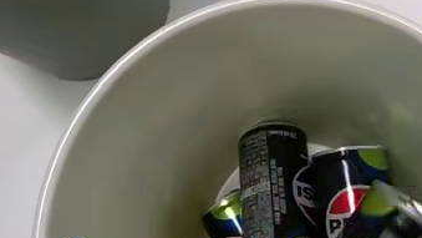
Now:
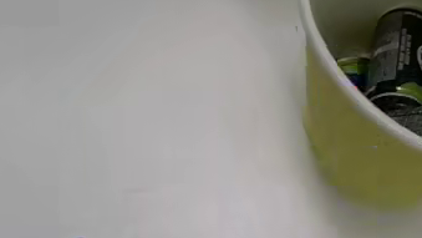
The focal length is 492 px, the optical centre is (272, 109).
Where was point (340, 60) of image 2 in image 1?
[221, 199]
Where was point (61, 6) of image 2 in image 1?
out of view
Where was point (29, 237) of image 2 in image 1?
out of view
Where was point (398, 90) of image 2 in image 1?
out of view
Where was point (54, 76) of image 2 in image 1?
out of view
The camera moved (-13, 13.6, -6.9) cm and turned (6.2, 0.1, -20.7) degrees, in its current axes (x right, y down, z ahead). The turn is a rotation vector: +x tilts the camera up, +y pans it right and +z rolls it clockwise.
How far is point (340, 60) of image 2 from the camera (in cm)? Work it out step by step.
Same point in image 1: (221, 199)
Lens distortion: small
Corrected for the turn = (221, 199) rotated by (-6.2, -0.1, 20.7) degrees = (180, 229)
Shift in y = 229 − 60 = 169 px
Pixels from centre = 229 − 109 = 120 px
Depth = (focal length × move down − pixels from centre × move ahead) / shift = (492 × 13.6 − 120 × (-6.9)) / 169 = (6691.2 − (-828)) / 169 = 7519.2 / 169 = 44.5 cm
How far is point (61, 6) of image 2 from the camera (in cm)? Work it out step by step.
Same point in image 1: out of view, so can't triangulate
Estimated depth ≈ 49.5 cm
